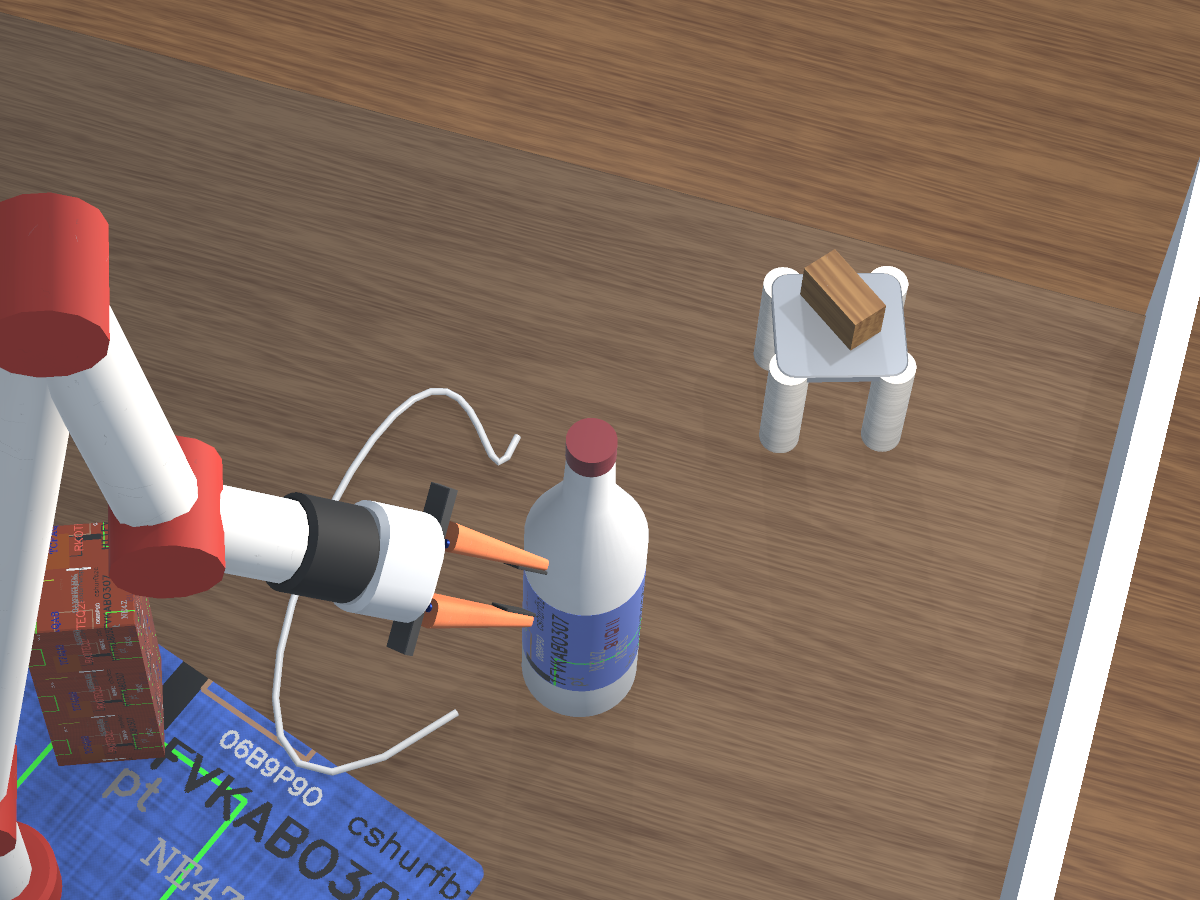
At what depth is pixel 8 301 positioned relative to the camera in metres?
1.33

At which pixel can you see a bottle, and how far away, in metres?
(584, 581), 1.880 metres

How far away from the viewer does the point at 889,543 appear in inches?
83.29

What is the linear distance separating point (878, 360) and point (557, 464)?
233mm

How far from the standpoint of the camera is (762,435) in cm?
214.2

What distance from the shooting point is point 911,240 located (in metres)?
3.22

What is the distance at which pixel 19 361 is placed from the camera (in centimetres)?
136.2

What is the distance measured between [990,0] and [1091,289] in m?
0.38

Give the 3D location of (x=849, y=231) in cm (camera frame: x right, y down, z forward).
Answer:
(25.8, -22.6, 322.4)

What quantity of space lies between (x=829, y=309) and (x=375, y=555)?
0.59m

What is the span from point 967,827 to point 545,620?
313mm

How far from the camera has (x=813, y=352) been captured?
81.86 inches

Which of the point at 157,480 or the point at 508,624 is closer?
the point at 157,480

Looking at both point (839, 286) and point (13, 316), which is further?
point (839, 286)

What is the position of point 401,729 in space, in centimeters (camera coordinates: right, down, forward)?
(-13.0, 18.2, 203.7)

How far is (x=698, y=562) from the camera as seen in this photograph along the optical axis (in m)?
2.10

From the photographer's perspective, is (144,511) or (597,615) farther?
(597,615)

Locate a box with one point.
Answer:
(95,656)

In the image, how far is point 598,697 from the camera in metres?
2.02
